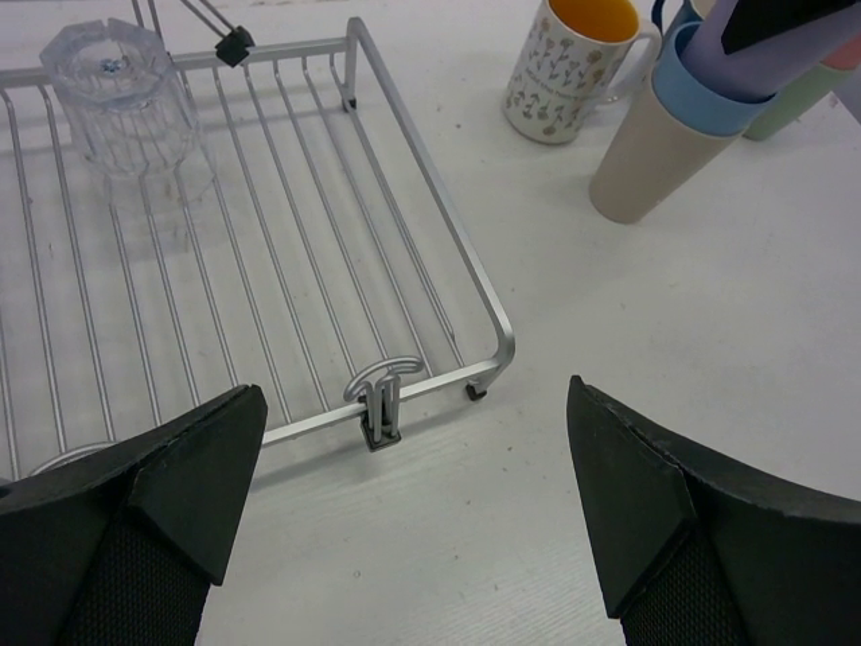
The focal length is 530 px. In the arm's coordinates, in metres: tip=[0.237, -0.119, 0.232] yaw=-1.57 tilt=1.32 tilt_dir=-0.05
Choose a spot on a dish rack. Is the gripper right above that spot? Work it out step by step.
Dish rack: at (320, 279)
Going straight down, the gripper lands at: (358, 517)
Gap right in the image ≈ -0.040 m
Gap up in the image ≈ 0.171 m
Image right, in the arm's axes = (cos(yaw), sin(yaw)) = (cos(-1.57), sin(-1.57)) = (0.001, -1.000)
Image up, in the arm's axes = (-sin(yaw), cos(yaw)) = (1.000, 0.001)
Move = gap right · image right + gap up · image up = -0.040 · (0.001, -1.000) + 0.171 · (1.000, 0.001) = (0.171, 0.040) m
Target = tip + move = (0.237, -0.119) + (0.171, 0.040) = (0.408, -0.079) m
Length of the move = √(0.171² + 0.040²) = 0.176 m
Lined up (within 0.02 m)? 0.176 ≥ 0.02, so no
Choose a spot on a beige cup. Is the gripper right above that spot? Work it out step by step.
Beige cup: at (655, 154)
Going straight down, the gripper lands at: (358, 517)
Gap right in the image ≈ 0.212 m
Gap up in the image ≈ 0.266 m
Image right, in the arm's axes = (cos(yaw), sin(yaw)) = (cos(-1.57), sin(-1.57)) = (0.001, -1.000)
Image up, in the arm's axes = (-sin(yaw), cos(yaw)) = (1.000, 0.001)
Move = gap right · image right + gap up · image up = 0.212 · (0.001, -1.000) + 0.266 · (1.000, 0.001) = (0.266, -0.212) m
Target = tip + move = (0.237, -0.119) + (0.266, -0.212) = (0.503, -0.331) m
Length of the move = √(0.266² + (-0.212)²) = 0.340 m
Lined up (within 0.02 m)? 0.340 ≥ 0.02, so no
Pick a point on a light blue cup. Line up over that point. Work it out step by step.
Light blue cup: at (704, 111)
Going straight down, the gripper lands at: (358, 517)
Gap right in the image ≈ 0.217 m
Gap up in the image ≈ 0.258 m
Image right, in the arm's axes = (cos(yaw), sin(yaw)) = (cos(-1.57), sin(-1.57)) = (0.001, -1.000)
Image up, in the arm's axes = (-sin(yaw), cos(yaw)) = (1.000, 0.001)
Move = gap right · image right + gap up · image up = 0.217 · (0.001, -1.000) + 0.258 · (1.000, 0.001) = (0.258, -0.217) m
Target = tip + move = (0.237, -0.119) + (0.258, -0.217) = (0.495, -0.336) m
Length of the move = √(0.258² + (-0.217)²) = 0.337 m
Lined up before the move (within 0.02 m)? 0.337 ≥ 0.02, so no
